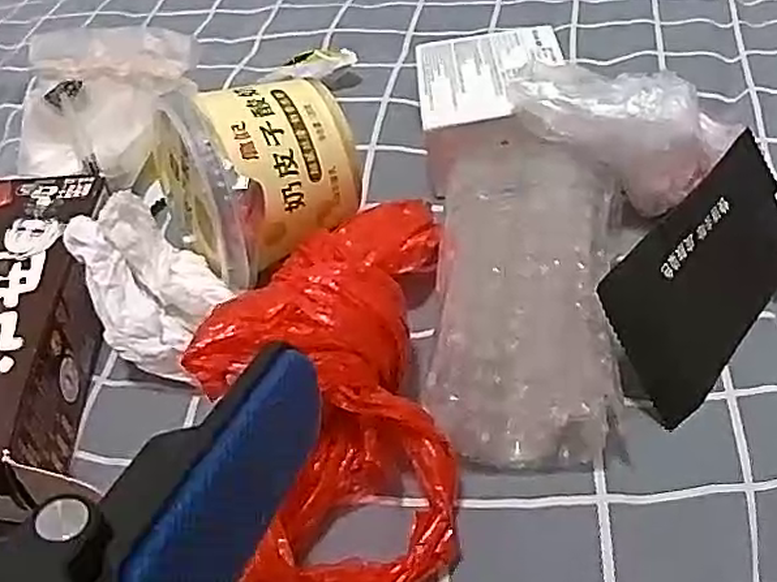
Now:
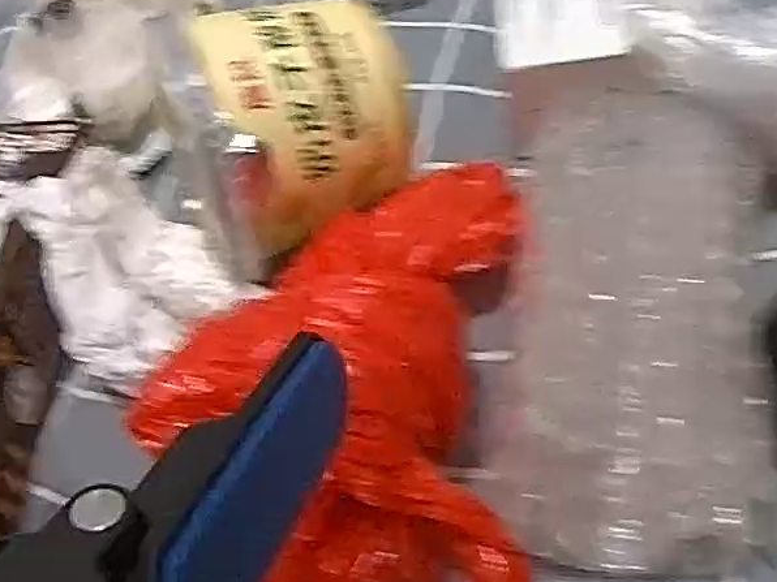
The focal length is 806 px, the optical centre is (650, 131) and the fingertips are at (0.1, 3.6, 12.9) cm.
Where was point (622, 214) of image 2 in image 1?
[512, 227]
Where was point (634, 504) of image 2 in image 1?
[527, 422]
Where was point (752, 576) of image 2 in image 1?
[611, 468]
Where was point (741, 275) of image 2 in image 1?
[595, 265]
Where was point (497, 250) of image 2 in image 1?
[425, 257]
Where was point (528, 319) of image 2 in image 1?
[448, 302]
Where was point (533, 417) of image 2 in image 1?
[454, 367]
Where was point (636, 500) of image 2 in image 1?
[528, 419]
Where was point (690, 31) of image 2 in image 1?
[557, 96]
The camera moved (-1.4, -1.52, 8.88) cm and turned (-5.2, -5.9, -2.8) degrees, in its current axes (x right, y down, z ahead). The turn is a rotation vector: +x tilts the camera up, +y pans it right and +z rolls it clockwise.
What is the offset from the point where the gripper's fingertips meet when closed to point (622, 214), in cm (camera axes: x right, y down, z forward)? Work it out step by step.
Same point in image 1: (512, 227)
Lens distortion: small
Corrected for the turn = (512, 227) rotated by (5.2, 5.9, 2.8) degrees = (594, 148)
Disparity in y = 148 - 214 = -66 px
Pixels from centre = 148 - 131 = 17 px
Depth = (focal length * move down - pixels from centre * move ahead) / disparity = (806 * (-1.52) - 17 * 8.88) / (-66) = (-1225.12 - 150.96) / (-66) = -1376.08 / (-66) = 20.8 cm
Right of the camera = (x - centre x) * depth / focal length = (622 - 650) * 20.8 / 806 = -0.7 cm
Down from the camera = (y - centre y) * depth / focal length = (214 - 131) * 20.8 / 806 = 2.1 cm
Offset = (right, down, depth) - fingertips = (-0.7, 2.1, 20.8) - (0.1, 3.6, 12.9) = (-0.8, -1.5, 7.9) cm
Between the fingers? no
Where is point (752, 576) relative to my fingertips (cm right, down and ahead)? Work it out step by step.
Same point in image 1: (611, 468)
Lens distortion: too large to triangulate
Depth ≈ 16.3 cm
Right of the camera ≈ 2.3 cm
Down from the camera ≈ 10.2 cm
Offset = (right, down, depth) - fingertips = (2.3, 10.2, 16.3) - (0.1, 3.6, 12.9) = (2.2, 6.6, 3.4) cm
Between the fingers? no
